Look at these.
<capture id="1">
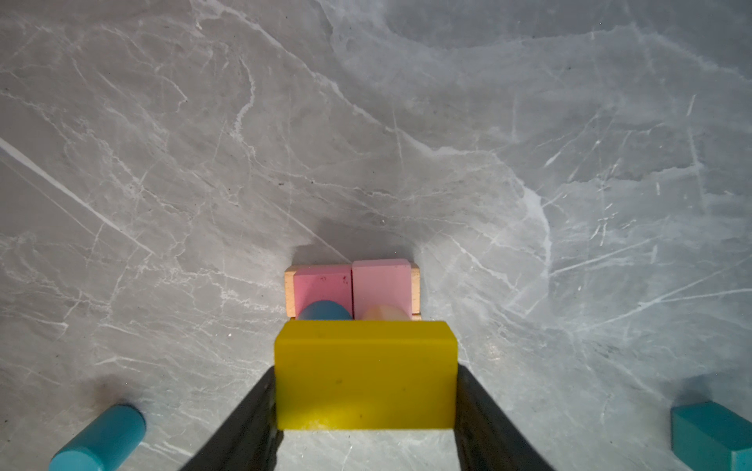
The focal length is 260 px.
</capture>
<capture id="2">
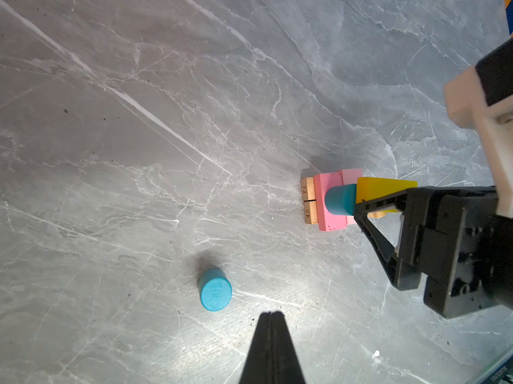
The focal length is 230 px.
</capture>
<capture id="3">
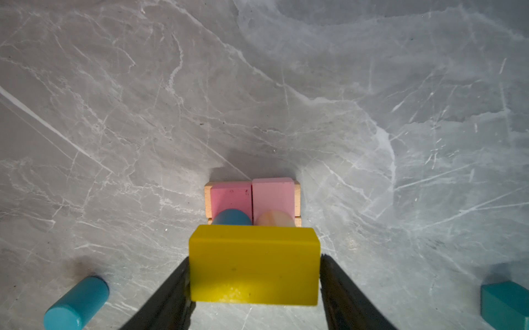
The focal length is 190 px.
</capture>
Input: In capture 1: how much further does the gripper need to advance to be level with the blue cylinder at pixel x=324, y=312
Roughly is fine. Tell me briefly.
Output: About 32 millimetres, forward only.
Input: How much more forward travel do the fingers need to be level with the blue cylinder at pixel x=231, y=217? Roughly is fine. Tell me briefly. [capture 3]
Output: The blue cylinder at pixel x=231, y=217: 30 millimetres.
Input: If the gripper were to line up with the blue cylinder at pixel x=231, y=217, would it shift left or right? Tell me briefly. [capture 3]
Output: From what I can see, left.
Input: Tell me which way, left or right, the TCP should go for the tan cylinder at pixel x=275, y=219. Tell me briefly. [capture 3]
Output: right
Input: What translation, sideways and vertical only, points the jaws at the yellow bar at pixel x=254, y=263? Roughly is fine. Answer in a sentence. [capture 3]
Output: Translate 1 millimetre to the left and 10 millimetres up.
